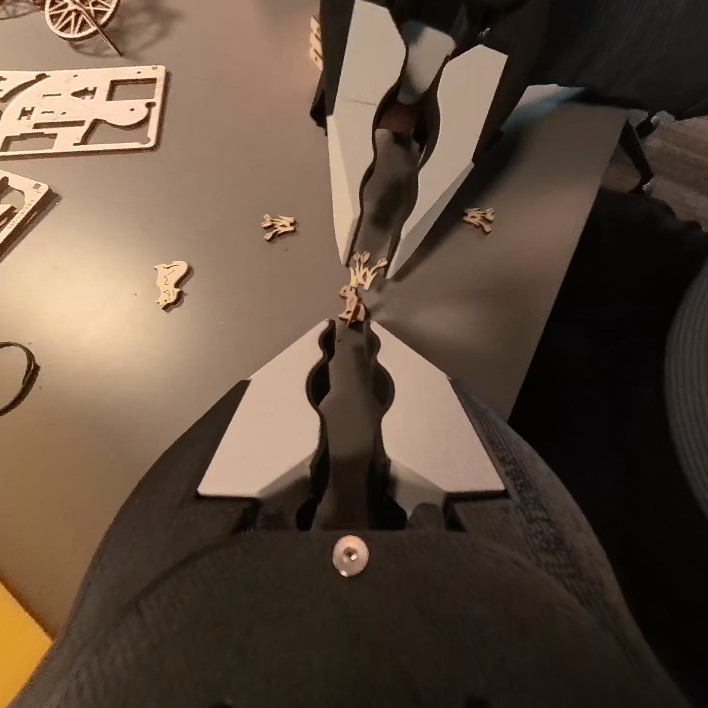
(1) Please determine whether the grey table near [115, 364] is closer to the camera than the wheeled model near [76, 19].
Solution: Yep.
(2) What's the range from the camera to pixel [83, 77]?
Solution: 9.0 inches.
(3) Say the depth of pixel [469, 424].
Solution: 3.2 inches.
(4) I'm trying to figure out if pixel [667, 95] or pixel [467, 361] is closer to the camera. Which?
Solution: Pixel [467, 361].
(5) At what distance from the camera does pixel [79, 653] appear?
Solution: 1.7 inches.
(6) how far away is pixel [89, 10] from the camera in this shot
Solution: 9.2 inches.
(7) Give me the direct distance from the wheeled model near [76, 19] to the grey table near [115, 364].
Solution: 11.8 inches.
